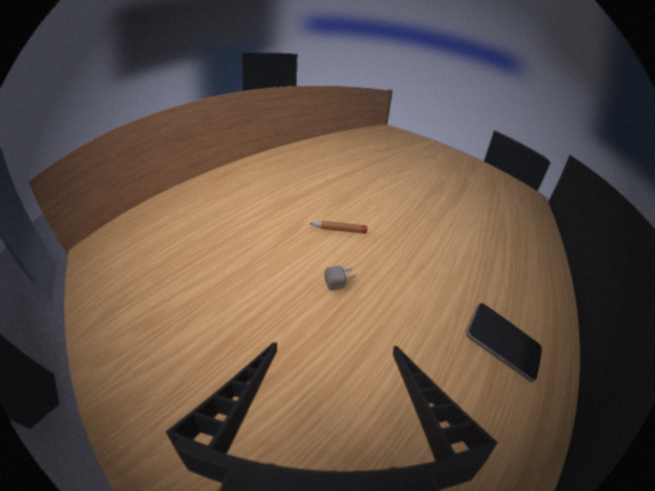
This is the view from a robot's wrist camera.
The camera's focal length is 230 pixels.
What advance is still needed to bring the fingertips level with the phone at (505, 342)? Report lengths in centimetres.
9.7 centimetres
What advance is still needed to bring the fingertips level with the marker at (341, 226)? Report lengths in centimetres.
25.5 centimetres
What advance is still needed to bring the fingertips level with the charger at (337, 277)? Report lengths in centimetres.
15.0 centimetres
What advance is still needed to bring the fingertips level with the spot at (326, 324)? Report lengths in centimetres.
12.2 centimetres
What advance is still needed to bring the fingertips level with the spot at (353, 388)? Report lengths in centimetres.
6.2 centimetres
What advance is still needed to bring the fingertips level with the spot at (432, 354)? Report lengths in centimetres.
9.7 centimetres
